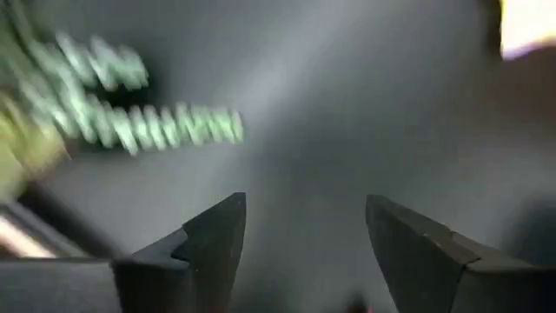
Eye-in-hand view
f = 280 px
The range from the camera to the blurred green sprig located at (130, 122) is 20.4 cm.
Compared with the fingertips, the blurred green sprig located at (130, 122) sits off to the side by 12.0 cm to the left.
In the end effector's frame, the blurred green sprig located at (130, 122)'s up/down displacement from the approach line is 1.1 cm up.
